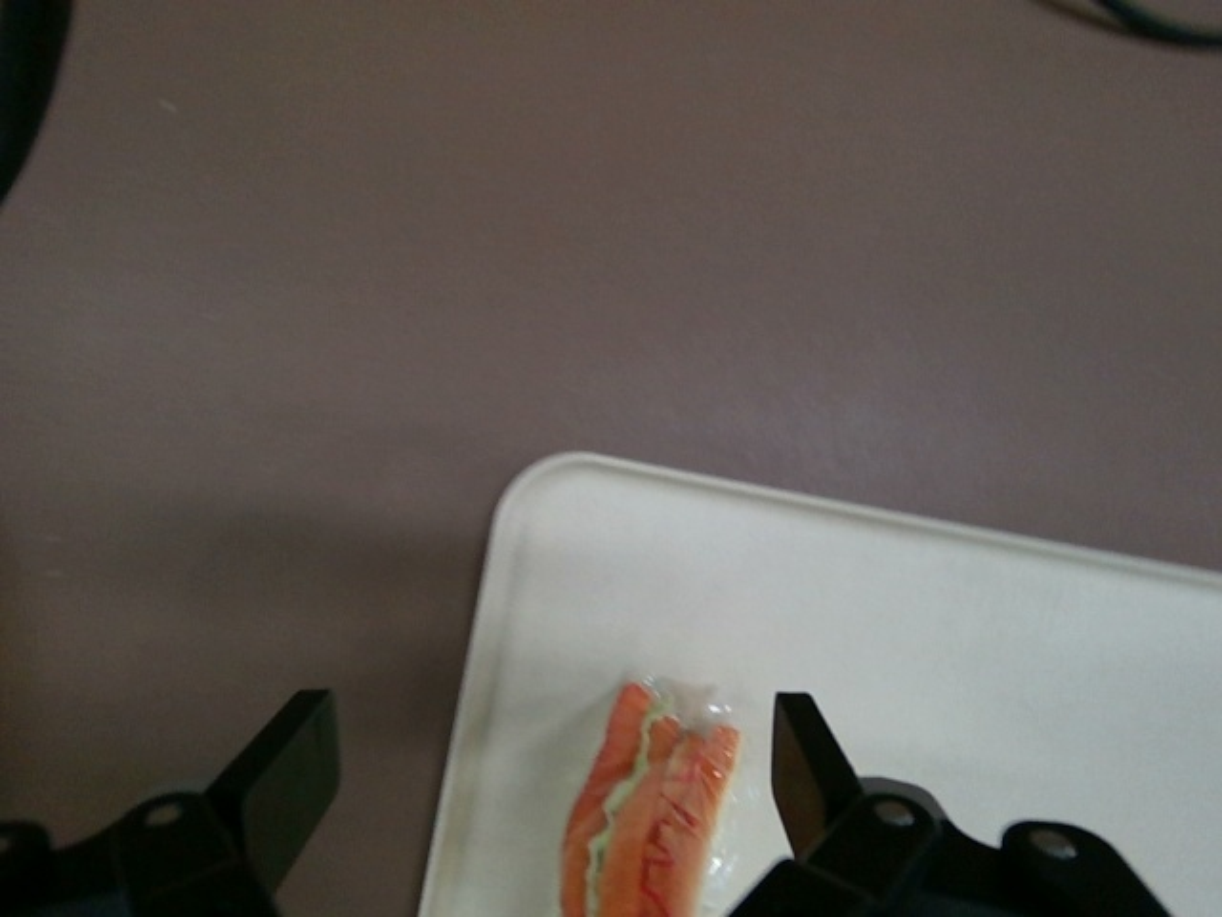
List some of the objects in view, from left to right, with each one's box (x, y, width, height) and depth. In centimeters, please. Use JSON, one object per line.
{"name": "white tray", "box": [420, 455, 802, 462], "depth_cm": 29.8}
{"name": "wrapped hot dog", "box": [559, 682, 180, 235], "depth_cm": 23.3}

